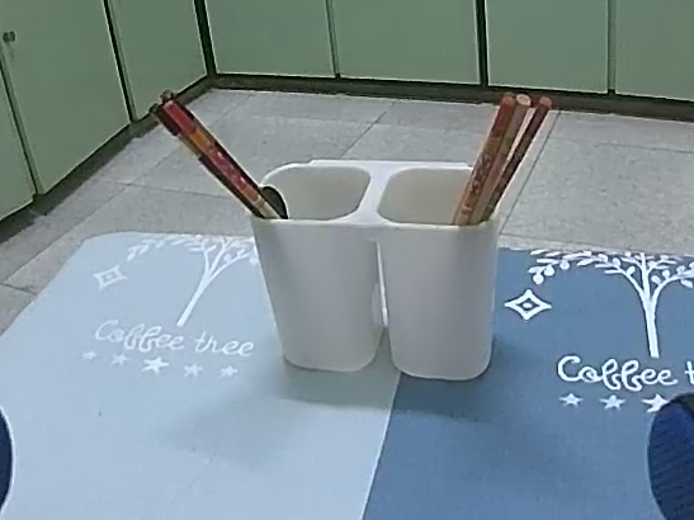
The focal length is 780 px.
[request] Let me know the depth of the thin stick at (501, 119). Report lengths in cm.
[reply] Approximately 36.6 cm
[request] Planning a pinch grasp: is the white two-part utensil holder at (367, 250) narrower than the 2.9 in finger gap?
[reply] No
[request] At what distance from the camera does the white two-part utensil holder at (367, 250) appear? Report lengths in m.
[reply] Approximately 0.460 m
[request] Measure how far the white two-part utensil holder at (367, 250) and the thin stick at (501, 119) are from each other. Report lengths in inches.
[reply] Approximately 5.2 in
